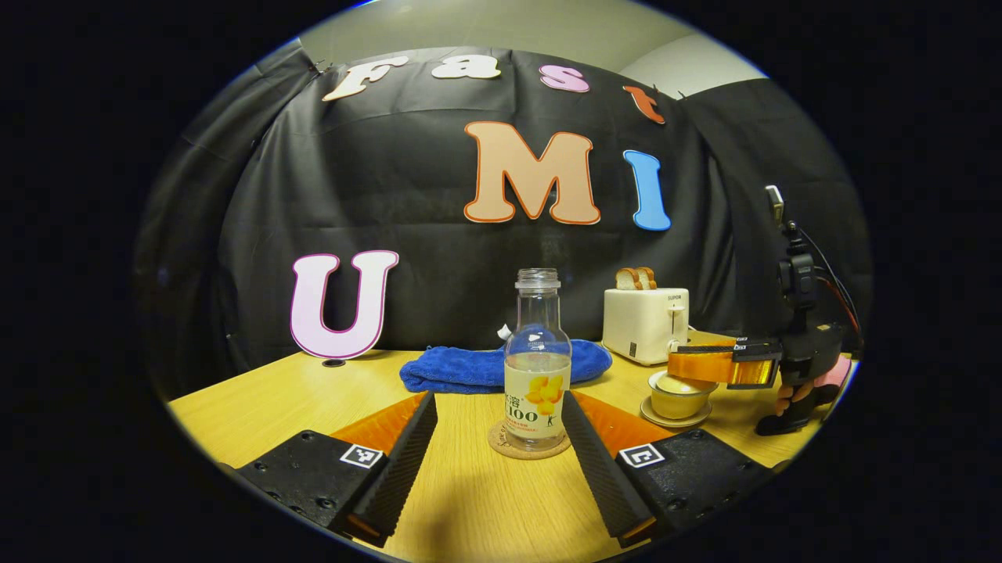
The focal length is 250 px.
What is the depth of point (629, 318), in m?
0.440
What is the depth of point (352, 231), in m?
0.502
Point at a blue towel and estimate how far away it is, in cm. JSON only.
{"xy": [450, 370], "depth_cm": 35.5}
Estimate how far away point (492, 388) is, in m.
0.336
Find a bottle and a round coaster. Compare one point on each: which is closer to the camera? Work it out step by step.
Bottle: at (537, 346), depth ~ 18.5 cm
Round coaster: at (499, 435), depth ~ 21.4 cm
Compare the depths: 18.5 < 21.4
Closer to the camera: bottle
